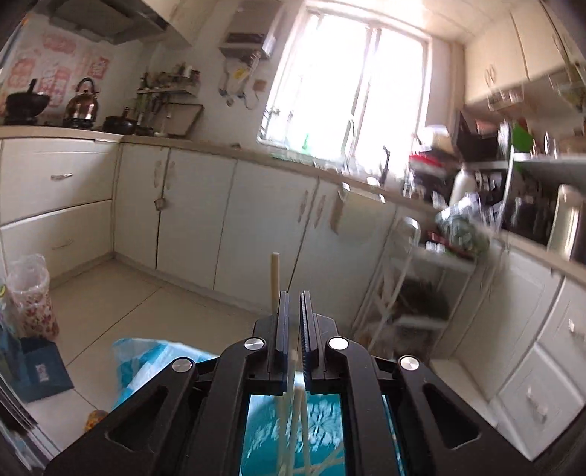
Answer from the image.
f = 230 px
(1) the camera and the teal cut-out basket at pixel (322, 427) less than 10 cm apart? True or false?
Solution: false
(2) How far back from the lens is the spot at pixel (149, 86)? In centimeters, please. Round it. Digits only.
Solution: 126
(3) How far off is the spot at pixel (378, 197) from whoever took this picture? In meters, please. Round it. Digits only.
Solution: 0.88
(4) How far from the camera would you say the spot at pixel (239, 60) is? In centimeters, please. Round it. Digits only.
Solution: 131
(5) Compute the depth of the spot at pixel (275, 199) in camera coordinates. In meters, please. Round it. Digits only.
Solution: 1.00
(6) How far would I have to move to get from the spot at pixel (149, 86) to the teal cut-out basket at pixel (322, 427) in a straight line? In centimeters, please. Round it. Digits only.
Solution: 212
